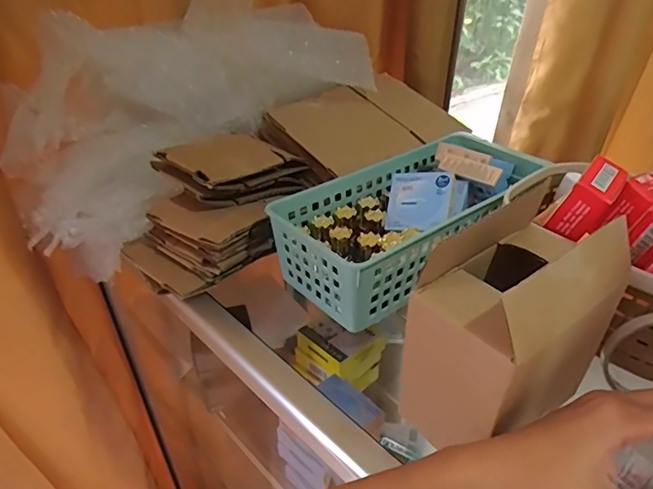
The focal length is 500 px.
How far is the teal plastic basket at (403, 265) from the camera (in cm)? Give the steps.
Edge pixels: (279, 265), (549, 162)
Real span ≈ 31.2 cm
Span in the image = √((549 − 279)² + (265 − 162)²) = 289 px
Distance = focal length × real span / span in the image = 500 × 31.2 / 289 = 54.0 cm
